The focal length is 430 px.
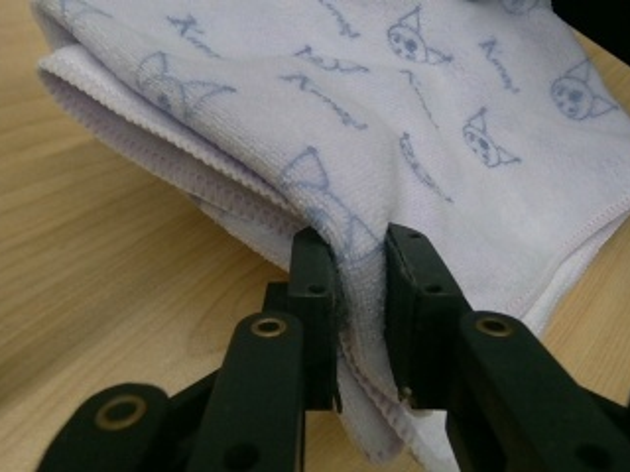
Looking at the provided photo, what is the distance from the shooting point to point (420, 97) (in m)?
0.16

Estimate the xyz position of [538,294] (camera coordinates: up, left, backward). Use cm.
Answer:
(-2.1, -8.1, -15.5)

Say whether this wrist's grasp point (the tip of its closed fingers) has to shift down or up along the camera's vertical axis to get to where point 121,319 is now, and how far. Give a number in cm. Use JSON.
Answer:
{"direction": "down", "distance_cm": 2.0}

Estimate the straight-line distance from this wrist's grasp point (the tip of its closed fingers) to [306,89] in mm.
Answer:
51

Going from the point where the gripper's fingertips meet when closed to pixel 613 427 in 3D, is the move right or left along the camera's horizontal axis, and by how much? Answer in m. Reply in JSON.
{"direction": "right", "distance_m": 0.025}

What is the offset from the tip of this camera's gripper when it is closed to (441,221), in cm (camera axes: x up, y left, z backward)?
(1.2, -2.9, -1.6)

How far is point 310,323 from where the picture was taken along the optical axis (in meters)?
0.08

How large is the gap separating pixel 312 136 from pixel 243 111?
17 millimetres

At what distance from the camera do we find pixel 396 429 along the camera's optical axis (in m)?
0.09

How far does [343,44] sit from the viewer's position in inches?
6.24

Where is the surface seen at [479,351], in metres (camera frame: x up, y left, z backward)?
(-0.017, -0.025, -0.064)

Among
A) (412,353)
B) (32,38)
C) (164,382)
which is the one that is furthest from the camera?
(32,38)

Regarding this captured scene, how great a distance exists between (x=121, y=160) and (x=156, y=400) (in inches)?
5.52

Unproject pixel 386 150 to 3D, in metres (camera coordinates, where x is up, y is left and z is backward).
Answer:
(0.024, -0.020, -0.118)

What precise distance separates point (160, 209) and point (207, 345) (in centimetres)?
5.8

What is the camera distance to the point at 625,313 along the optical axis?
19.5cm

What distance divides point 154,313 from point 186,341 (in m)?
0.01

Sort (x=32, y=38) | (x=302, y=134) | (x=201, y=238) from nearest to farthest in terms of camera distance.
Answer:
(x=302, y=134)
(x=201, y=238)
(x=32, y=38)

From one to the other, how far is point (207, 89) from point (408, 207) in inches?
2.39

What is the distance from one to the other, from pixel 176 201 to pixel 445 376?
127mm

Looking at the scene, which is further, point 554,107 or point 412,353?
point 554,107

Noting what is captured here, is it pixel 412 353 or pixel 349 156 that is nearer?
pixel 412 353

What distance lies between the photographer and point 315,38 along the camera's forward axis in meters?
0.15

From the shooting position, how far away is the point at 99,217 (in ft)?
0.52

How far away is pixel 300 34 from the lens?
150 mm

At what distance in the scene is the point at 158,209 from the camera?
16.6 centimetres

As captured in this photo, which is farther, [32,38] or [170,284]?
[32,38]
